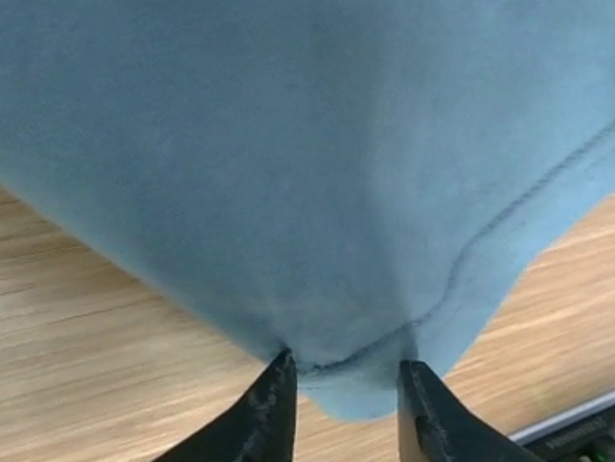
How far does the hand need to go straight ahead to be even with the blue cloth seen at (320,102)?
Around 1.4 centimeters forward.
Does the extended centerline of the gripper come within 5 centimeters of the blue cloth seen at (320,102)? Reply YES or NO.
NO
